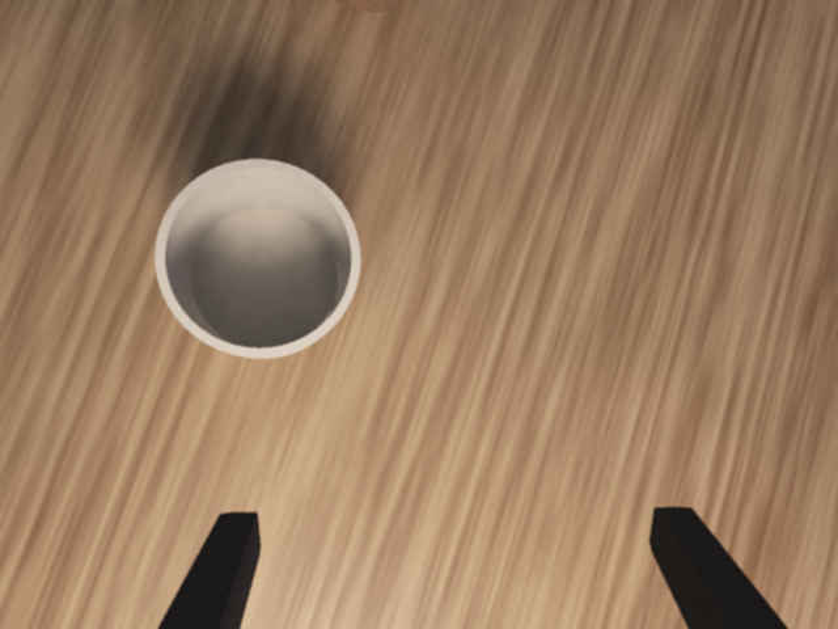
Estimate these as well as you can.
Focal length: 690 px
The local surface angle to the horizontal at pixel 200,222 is 88 degrees.
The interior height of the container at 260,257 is 2.1 in.
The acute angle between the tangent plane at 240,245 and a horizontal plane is 0 degrees.
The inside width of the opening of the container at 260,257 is 2.5 in.
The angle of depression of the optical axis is 78 degrees.
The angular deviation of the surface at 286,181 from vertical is 1 degree.
